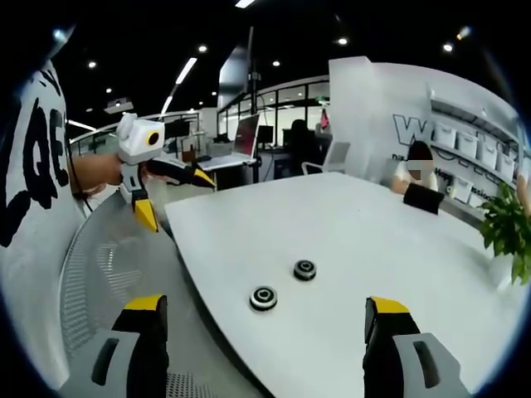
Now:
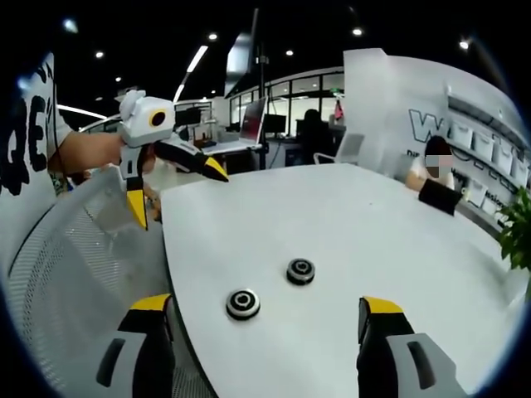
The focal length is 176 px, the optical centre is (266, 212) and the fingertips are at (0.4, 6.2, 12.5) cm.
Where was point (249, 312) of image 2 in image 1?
[269, 304]
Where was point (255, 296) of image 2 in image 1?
[274, 291]
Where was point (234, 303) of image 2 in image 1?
[257, 297]
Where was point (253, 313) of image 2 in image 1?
[272, 305]
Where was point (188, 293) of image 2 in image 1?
[213, 292]
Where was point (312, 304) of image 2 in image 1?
[318, 298]
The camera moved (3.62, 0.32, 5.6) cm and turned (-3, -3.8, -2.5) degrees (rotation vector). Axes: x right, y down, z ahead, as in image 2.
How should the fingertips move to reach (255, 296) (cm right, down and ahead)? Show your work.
Match in image 1: (274, 291)
Lens distortion: small
Corrected for the turn = (274, 291) rotated by (3, 3.8, 2.5) degrees = (282, 281)
Disparity in x = 282 - 255 = 27 px
Pixels from centre = 282 - 266 = 16 px
Depth = (focal length · move right - pixels from centre · move ahead) / disparity = (176 · 3.62 - 16 · 5.6) / 27 = (637.12 - 89.6) / 27 = 547.52 / 27 = 20.3 cm
Right of the camera ≈ -1.4 cm
Down from the camera ≈ 10.6 cm
From the fingertips = (right, down, depth) - fingertips = (-1.4, 10.6, 20.3) - (0.4, 6.2, 12.5) = (-1.8, 4.4, 7.8) cm
Would closing now pinch that exact spot? no
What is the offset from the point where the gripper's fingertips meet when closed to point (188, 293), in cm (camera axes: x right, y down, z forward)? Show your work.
Match in image 1: (213, 292)
Lens distortion: too large to triangulate
Depth by eye ≈ 21.8 cm
Right of the camera ≈ -11.3 cm
Down from the camera ≈ 11.7 cm
From the fingertips = (right, down, depth) - fingertips = (-11.3, 11.7, 21.8) - (0.4, 6.2, 12.5) = (-11.7, 5.5, 9.3) cm
Would closing now pinch that exact spot? no
